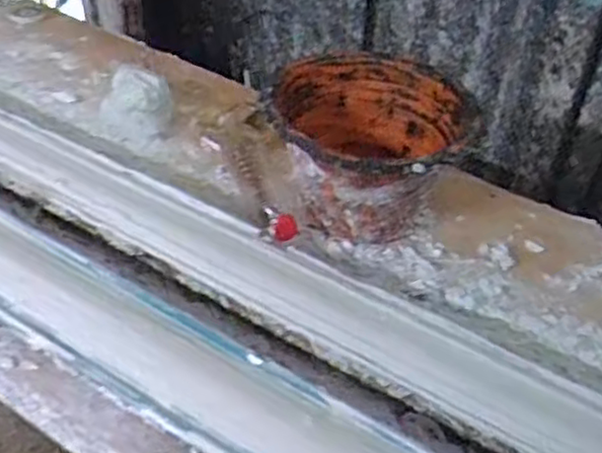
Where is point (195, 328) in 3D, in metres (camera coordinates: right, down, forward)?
(-0.105, 0.101, 0.711)

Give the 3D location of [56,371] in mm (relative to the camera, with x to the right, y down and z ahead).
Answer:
(-241, 143, 706)

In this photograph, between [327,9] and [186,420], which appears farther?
[327,9]

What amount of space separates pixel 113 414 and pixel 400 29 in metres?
1.08

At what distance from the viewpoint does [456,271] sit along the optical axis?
86.9 cm

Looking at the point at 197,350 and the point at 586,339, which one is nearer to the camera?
the point at 197,350

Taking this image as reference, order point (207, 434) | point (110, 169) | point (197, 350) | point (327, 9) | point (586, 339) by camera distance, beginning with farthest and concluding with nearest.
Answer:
point (327, 9) > point (110, 169) > point (586, 339) > point (197, 350) > point (207, 434)

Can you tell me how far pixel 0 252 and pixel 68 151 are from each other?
194 mm

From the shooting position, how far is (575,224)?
94.1 cm

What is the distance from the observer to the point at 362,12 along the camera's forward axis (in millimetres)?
1530

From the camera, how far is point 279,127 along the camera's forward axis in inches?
31.16

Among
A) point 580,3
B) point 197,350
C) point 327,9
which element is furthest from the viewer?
point 327,9

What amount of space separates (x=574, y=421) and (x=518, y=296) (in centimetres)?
21.2

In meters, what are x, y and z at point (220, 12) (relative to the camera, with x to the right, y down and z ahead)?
(-0.200, -0.532, 1.755)

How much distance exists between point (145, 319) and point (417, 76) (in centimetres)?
46.5

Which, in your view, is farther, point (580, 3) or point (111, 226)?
point (580, 3)

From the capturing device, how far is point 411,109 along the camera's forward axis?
93.2 centimetres

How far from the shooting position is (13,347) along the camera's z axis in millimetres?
740

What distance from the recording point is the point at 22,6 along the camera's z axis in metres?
1.34

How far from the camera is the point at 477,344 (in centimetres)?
70.0

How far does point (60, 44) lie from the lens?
48.86 inches

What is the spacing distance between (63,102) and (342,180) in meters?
0.52

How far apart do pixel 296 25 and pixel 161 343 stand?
114.5cm
